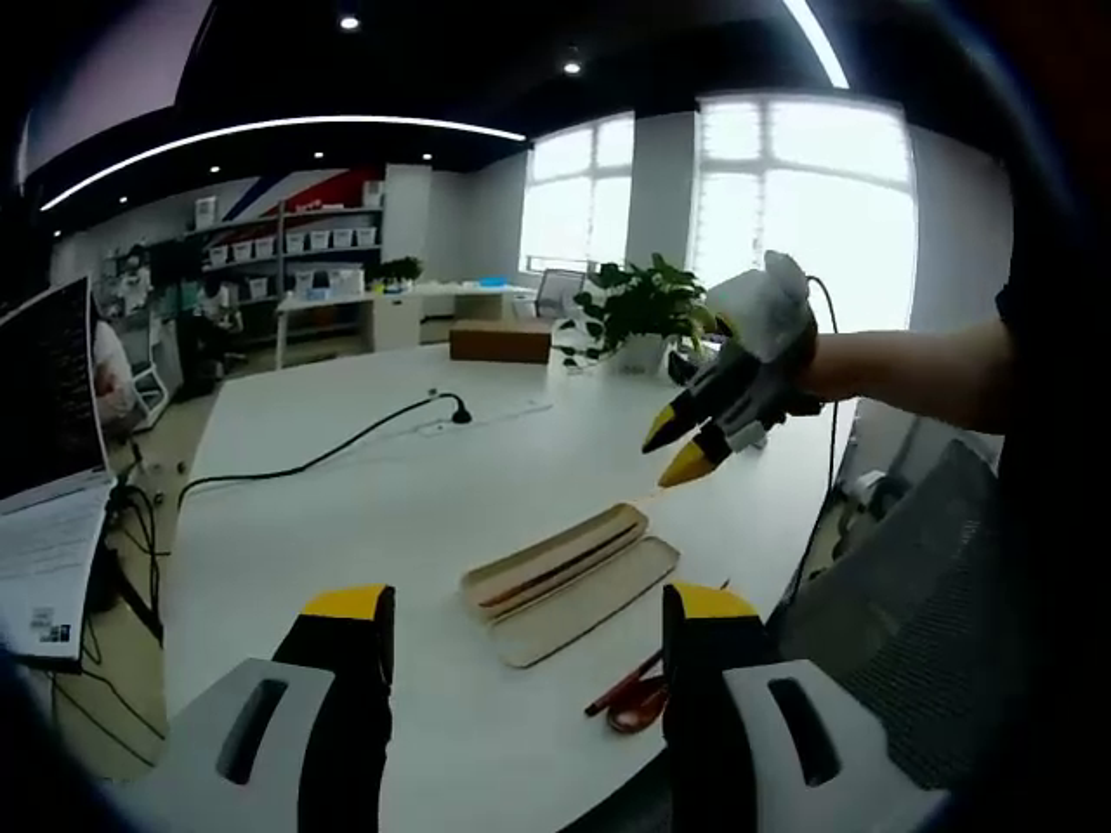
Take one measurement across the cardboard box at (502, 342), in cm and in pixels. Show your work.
Actual size ≈ 29.4 cm
Edge pixels: (450, 342), (551, 342)
Apparent size = 551 - 450 = 101 px
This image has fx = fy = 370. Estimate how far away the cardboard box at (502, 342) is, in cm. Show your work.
Depth = focal length × actual size / apparent size = 370 × 29.4 / 101 = 107.7 cm
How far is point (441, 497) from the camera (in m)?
0.475
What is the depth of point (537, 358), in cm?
107.2
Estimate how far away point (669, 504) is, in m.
0.497
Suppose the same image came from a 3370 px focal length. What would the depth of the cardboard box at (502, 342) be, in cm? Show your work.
Depth = focal length × actual size / apparent size = 3370 × 29.4 / 101 = 981.0 cm
